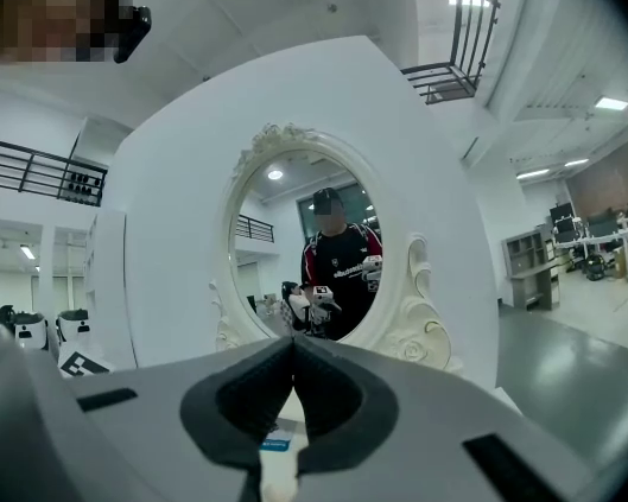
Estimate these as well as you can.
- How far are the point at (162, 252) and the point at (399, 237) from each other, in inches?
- The segment joining the point at (162, 252) and the point at (399, 237) has a length of 39.6 inches.
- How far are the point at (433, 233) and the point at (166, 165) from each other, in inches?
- The segment joining the point at (433, 233) and the point at (166, 165) has a length of 50.9 inches.
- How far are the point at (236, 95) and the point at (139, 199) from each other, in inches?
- The segment joining the point at (236, 95) and the point at (139, 199) has a length of 41.1 inches.
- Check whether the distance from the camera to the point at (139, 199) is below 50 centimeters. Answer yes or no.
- no
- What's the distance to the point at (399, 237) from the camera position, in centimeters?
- From where the picture was taken, the point at (399, 237) is about 36.1 centimeters away.
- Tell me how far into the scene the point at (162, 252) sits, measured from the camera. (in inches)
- The point at (162, 252) has a depth from the camera of 28.3 inches.
